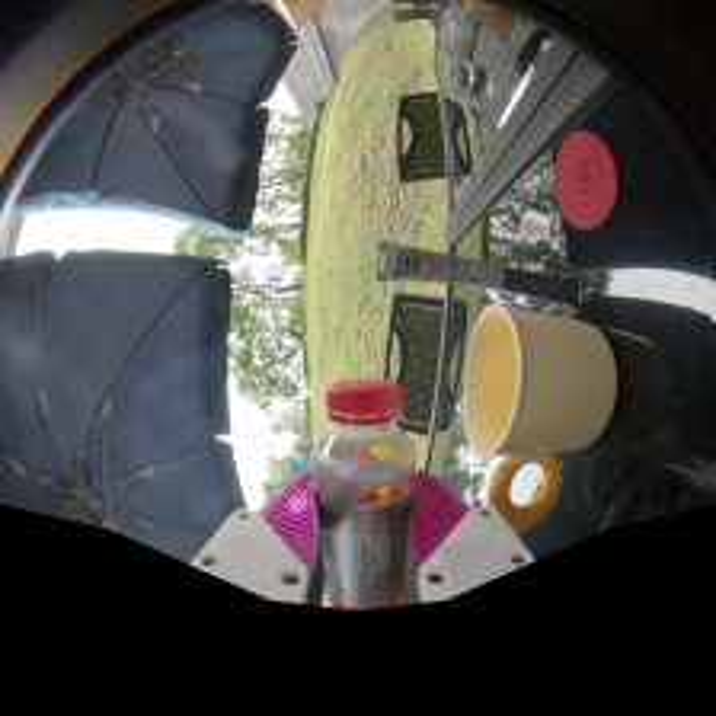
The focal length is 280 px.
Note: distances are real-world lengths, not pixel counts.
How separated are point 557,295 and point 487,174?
0.865 feet

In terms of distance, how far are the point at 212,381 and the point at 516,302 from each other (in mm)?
1894

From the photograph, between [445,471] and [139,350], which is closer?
[445,471]

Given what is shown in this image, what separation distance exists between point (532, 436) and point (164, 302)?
1.792m

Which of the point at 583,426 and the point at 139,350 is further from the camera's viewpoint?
the point at 139,350

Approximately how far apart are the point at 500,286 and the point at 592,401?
0.246m

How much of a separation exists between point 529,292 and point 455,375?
313 millimetres

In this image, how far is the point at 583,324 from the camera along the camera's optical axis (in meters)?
0.131

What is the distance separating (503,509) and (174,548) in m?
2.381

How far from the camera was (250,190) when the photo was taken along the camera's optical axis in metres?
1.603

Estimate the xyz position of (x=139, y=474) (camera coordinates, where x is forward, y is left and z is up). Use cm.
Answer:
(121.4, 138.9, -74.3)

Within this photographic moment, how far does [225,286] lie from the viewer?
5.310ft

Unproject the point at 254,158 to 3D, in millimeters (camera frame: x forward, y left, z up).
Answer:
(1544, 764, 1457)

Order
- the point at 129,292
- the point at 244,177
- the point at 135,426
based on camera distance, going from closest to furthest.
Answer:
the point at 129,292 → the point at 135,426 → the point at 244,177

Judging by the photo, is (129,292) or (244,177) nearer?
(129,292)

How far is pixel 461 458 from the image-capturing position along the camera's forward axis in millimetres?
430

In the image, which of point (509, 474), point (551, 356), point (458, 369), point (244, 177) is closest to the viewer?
point (551, 356)

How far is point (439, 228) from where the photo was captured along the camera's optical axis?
8.041ft

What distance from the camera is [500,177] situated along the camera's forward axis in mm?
276

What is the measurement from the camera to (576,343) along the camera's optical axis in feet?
0.385

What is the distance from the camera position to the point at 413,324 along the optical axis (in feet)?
2.985

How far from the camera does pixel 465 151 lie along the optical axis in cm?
43.0

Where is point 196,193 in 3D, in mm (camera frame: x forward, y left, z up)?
(1334, 1044, 1057)
